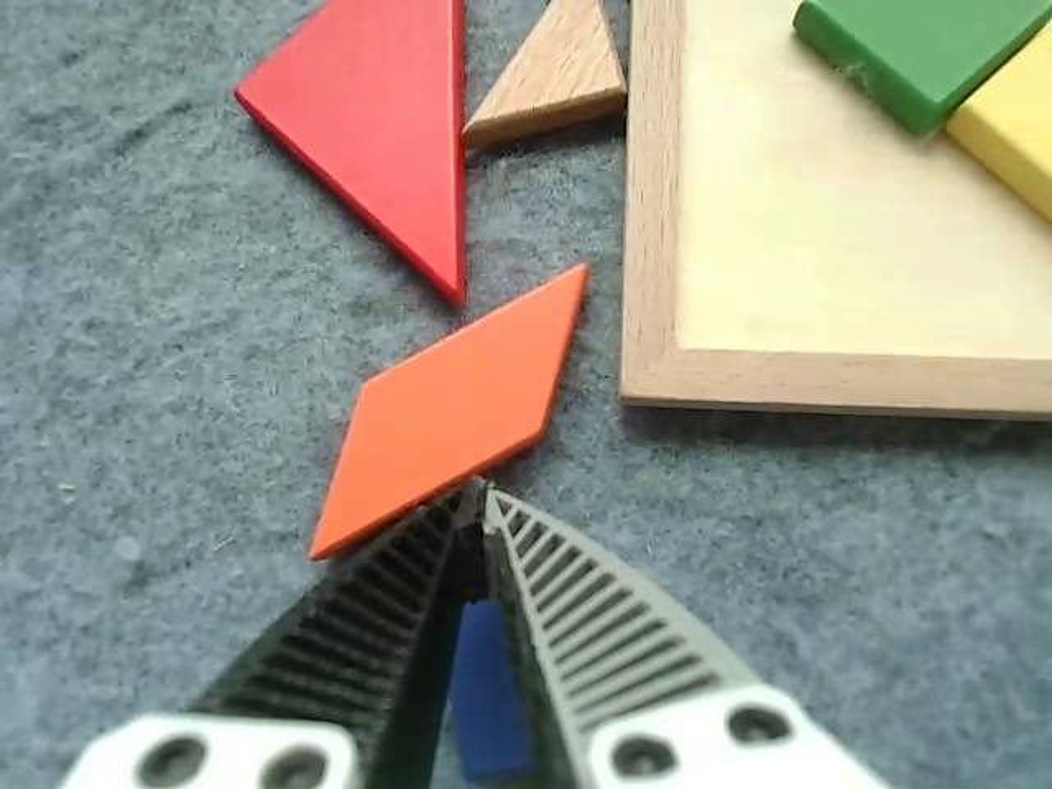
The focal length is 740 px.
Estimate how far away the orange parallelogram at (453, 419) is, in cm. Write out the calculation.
Physical span ≈ 2.6 cm
Edges: (417, 354), (482, 472)
Span in the image = sqrt((482 - 417)^2 + (472 - 354)^2) = 135 px
Depth = focal length * physical span / span in the image = 740 * 2.6 / 135 = 14.3 cm
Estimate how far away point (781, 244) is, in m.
0.145
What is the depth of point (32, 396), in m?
0.156
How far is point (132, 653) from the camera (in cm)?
14.3
